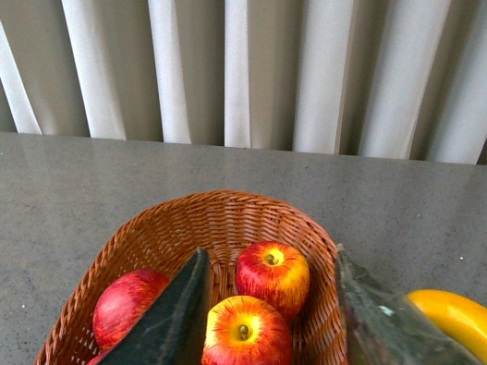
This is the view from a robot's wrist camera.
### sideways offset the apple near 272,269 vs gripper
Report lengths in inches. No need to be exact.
In the left-right direction, the apple near 272,269 is displaced from the claw by 1 inch to the right.

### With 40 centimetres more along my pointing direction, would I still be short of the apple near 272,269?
no

